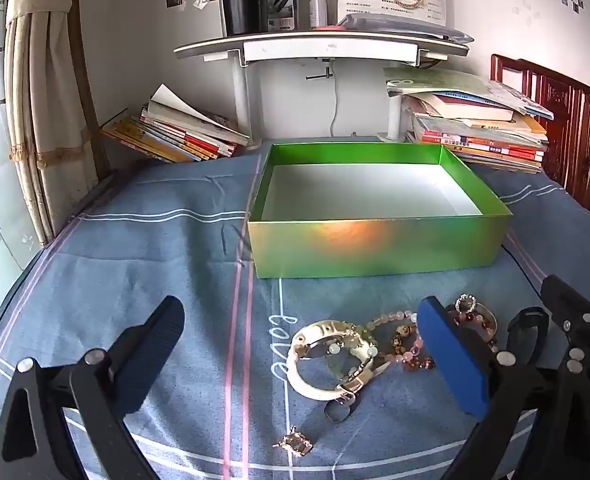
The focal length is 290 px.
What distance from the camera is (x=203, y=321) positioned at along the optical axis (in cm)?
25.7

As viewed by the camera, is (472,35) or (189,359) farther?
(472,35)

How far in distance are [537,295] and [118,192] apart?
0.70 meters

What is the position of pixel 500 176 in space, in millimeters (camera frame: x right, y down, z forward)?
(384, -111, 420)

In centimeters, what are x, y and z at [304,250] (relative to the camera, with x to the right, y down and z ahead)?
(0.9, 1.0, 27.1)

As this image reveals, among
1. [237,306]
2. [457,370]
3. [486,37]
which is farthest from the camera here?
[486,37]

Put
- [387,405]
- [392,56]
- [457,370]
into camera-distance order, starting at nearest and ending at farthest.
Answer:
1. [457,370]
2. [387,405]
3. [392,56]

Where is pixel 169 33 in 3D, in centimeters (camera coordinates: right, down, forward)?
(-30.5, -48.3, 49.6)

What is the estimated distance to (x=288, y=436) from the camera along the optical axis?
161 millimetres

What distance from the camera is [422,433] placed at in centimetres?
16.0

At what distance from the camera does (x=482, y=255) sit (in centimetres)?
27.1

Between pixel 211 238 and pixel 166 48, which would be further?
pixel 166 48

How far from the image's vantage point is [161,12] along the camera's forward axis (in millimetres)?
459

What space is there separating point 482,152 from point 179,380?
61.7 cm

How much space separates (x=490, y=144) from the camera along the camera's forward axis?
428mm

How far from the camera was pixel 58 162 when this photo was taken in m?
0.36

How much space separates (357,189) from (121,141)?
0.49 meters

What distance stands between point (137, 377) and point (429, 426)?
200 mm

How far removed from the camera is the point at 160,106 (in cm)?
45.1

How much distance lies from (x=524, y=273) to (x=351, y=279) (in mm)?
224

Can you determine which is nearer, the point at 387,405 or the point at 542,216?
the point at 387,405

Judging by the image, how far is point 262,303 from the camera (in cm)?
27.5

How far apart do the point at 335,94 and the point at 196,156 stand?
360 millimetres
